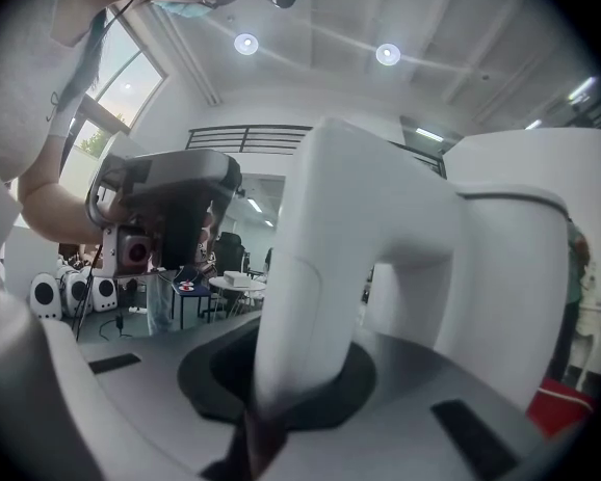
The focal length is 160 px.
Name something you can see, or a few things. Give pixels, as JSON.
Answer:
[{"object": "high window", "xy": [115, 92]}]

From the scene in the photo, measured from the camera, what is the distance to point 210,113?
9.207ft

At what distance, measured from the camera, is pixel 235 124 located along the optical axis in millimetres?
2768

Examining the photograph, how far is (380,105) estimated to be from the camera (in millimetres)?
2742

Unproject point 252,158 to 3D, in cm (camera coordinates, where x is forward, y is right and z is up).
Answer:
(264.2, -89.5, 153.9)

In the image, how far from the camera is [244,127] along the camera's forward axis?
274.0 cm

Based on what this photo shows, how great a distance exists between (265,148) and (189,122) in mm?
2119

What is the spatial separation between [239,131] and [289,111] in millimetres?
1144

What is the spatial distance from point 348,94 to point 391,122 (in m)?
1.17

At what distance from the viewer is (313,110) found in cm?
273.5

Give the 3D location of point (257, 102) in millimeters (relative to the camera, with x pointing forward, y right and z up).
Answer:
(2769, -947, 3145)

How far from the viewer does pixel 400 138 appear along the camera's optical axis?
2729 mm

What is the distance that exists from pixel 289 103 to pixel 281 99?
0.25 m

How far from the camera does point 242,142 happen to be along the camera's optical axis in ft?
8.94

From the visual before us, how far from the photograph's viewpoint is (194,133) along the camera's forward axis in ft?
9.10
